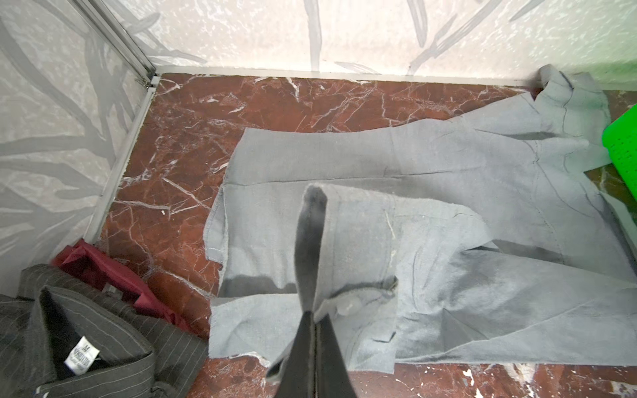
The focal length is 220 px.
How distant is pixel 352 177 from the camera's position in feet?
1.282

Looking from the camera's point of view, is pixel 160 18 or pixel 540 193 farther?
pixel 160 18

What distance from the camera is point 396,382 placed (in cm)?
29.3

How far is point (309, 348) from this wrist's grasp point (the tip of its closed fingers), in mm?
23

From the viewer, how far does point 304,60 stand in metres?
0.476

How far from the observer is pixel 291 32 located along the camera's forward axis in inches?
16.77

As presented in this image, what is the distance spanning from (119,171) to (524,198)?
2.351ft

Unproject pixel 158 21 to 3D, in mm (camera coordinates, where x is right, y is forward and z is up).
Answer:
(-301, 425, 315)

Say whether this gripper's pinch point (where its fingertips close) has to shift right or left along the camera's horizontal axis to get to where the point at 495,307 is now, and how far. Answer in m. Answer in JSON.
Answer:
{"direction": "right", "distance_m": 0.222}

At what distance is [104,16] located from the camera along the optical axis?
41.0 cm

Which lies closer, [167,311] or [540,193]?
[167,311]

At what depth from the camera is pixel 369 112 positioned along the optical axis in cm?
43.3

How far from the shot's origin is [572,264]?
1.083 feet

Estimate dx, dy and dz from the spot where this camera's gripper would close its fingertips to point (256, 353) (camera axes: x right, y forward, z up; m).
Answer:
(-0.081, 0.210, -0.146)

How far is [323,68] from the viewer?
485mm

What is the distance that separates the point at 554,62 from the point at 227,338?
0.726m

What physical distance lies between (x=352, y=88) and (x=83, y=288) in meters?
0.516

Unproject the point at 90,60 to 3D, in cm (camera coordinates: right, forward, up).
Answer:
(-42.3, 41.7, 24.1)

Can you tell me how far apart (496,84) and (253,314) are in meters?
0.589

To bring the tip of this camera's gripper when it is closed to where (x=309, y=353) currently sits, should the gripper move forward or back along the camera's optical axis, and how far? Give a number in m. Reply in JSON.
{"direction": "back", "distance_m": 0.024}

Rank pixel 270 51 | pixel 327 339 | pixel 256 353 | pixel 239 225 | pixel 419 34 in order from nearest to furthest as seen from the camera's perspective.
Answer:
1. pixel 327 339
2. pixel 256 353
3. pixel 239 225
4. pixel 419 34
5. pixel 270 51

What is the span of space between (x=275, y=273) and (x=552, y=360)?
1.263ft

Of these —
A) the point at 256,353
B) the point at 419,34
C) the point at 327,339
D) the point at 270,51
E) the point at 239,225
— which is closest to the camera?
the point at 327,339

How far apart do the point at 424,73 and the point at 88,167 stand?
0.693 m

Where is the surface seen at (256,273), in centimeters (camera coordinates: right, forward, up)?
(-9.1, 33.7, -10.7)

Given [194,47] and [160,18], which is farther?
[194,47]

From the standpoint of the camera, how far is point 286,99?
0.451 m
